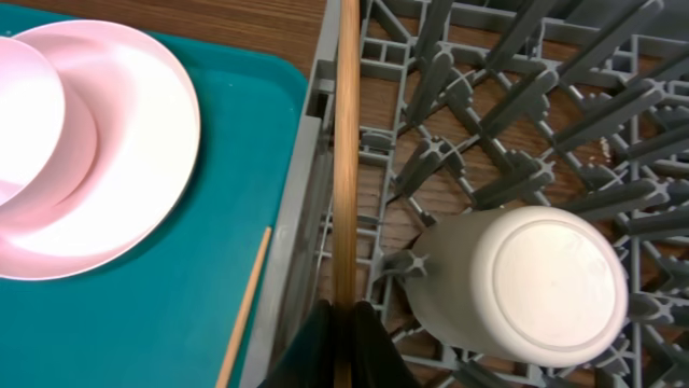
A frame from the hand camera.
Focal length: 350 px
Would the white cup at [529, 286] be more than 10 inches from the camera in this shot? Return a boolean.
false

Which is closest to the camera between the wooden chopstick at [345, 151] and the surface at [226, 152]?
wooden chopstick at [345, 151]

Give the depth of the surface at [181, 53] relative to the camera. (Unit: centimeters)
26.8

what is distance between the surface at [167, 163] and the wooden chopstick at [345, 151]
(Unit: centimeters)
18.8

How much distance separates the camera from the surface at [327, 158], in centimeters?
19.3

